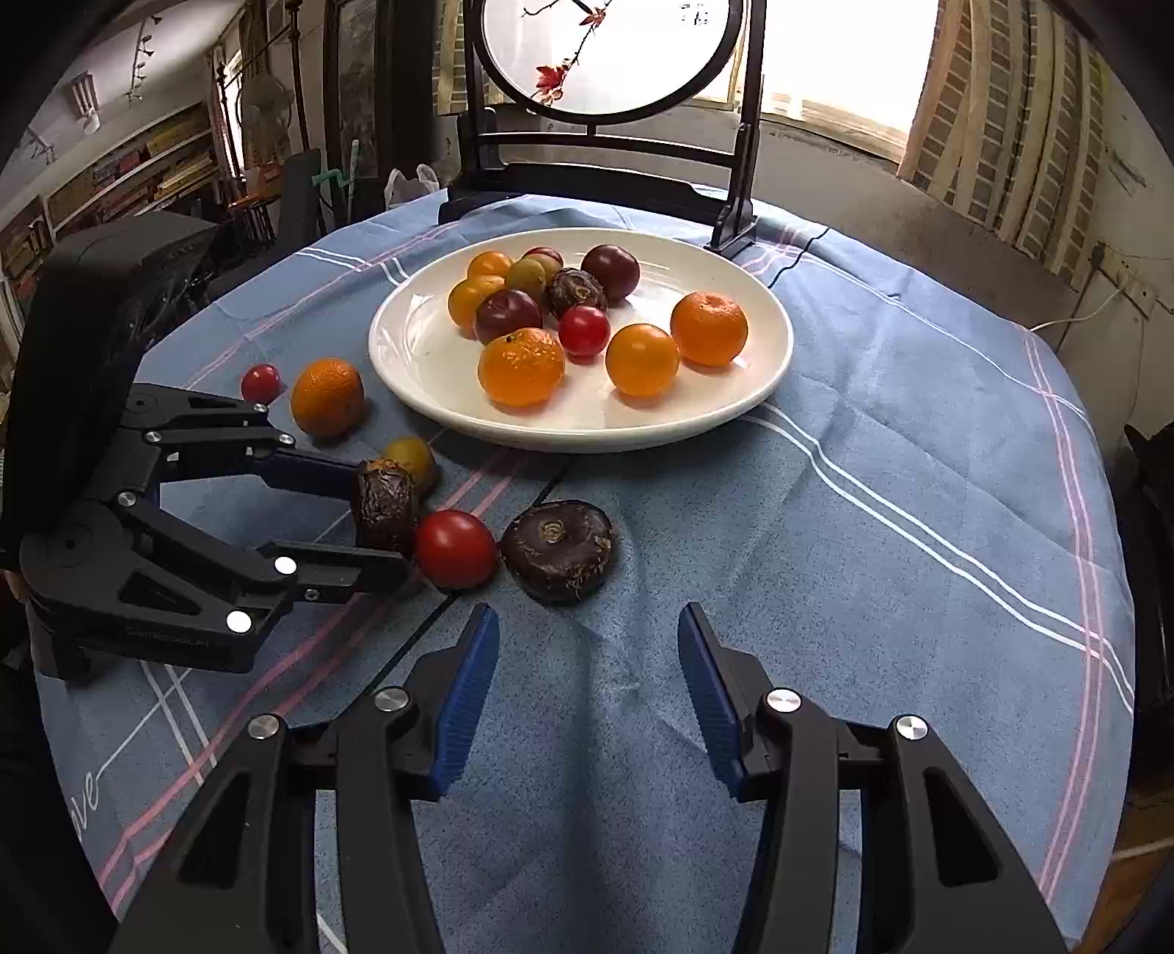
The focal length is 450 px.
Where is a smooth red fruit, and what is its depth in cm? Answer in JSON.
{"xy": [454, 544], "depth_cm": 15.6}
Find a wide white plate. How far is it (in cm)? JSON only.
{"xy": [422, 356], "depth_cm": 25.3}
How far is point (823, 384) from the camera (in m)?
0.26
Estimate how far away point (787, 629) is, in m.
0.16
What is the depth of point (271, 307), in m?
0.34
